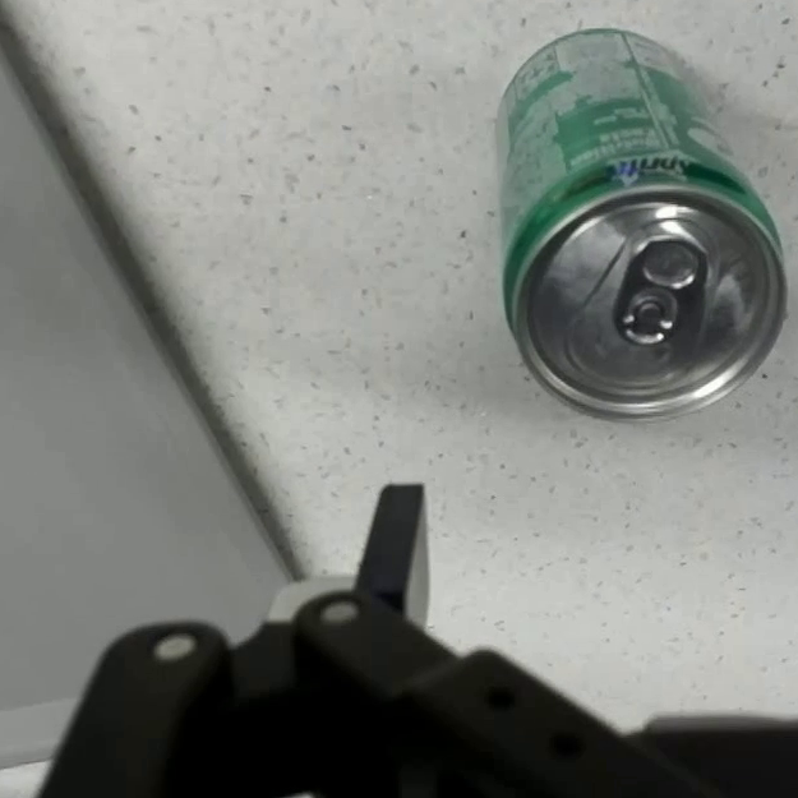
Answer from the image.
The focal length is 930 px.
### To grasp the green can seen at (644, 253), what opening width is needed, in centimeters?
5.2

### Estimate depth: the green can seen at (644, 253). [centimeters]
17.6

